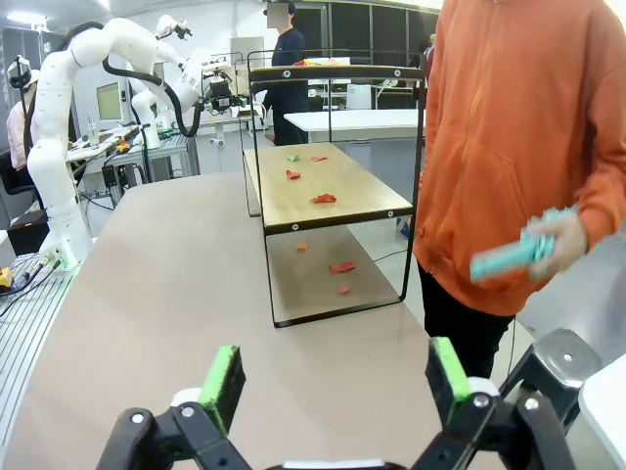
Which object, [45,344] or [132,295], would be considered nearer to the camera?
[45,344]

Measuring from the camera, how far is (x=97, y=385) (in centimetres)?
39.0

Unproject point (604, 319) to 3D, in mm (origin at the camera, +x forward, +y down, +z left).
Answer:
(1381, 409, -1573)

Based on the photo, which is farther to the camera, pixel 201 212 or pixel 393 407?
pixel 201 212

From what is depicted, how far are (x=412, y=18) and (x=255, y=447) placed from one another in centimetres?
553.6

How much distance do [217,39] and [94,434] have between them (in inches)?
210.62

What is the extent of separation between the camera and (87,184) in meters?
2.388

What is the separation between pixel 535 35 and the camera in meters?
0.427

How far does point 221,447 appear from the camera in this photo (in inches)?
3.20

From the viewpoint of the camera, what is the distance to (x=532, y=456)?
2.71 inches

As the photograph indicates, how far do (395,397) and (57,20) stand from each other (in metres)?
7.228

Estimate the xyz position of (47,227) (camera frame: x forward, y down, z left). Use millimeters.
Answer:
(1953, -106, 1814)

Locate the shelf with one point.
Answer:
(348, 186)

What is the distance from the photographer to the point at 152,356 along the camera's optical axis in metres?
0.444

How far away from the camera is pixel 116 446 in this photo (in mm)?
75

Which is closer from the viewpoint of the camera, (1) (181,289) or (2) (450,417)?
(2) (450,417)

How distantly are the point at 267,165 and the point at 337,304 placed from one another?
286 mm

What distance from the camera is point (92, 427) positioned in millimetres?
332
